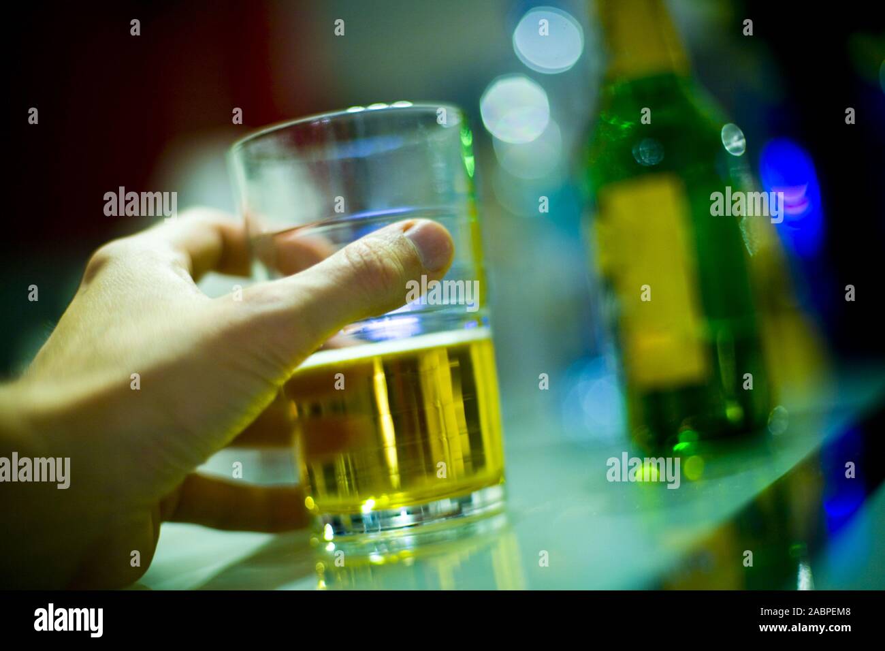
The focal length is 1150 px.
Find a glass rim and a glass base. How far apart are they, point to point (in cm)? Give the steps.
Glass rim: pixel (342, 114), depth ≈ 34.0 cm
Glass base: pixel (412, 514), depth ≈ 34.7 cm
Gap across the image ≈ 12.1 cm
Depth gap = 34.7 − 34.0 = 0.7 cm
Straight-line distance = √(gap across the image² + depth gap²) = √(12.1² + 0.7²) = 12.1 cm
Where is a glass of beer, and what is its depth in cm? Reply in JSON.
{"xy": [407, 357], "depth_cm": 34.8}
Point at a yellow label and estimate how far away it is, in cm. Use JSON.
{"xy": [652, 279], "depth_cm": 42.6}
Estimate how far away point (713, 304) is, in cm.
43.3
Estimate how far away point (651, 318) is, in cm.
42.8
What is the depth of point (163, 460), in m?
0.34
